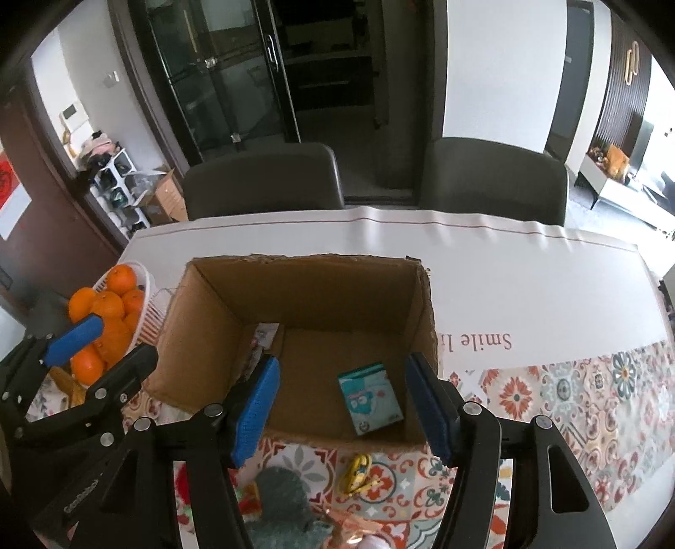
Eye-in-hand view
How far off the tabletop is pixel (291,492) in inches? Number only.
0.7
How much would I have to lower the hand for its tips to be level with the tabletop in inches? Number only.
7.5
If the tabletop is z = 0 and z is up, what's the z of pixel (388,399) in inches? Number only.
1.6
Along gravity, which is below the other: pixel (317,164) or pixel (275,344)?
pixel (275,344)
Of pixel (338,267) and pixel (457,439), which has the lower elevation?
pixel (338,267)
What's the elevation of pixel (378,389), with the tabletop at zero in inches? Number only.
1.6
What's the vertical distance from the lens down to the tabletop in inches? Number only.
12.6
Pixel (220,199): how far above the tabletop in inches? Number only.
1.4
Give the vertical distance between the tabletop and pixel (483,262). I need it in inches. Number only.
0.0
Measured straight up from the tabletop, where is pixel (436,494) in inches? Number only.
0.0
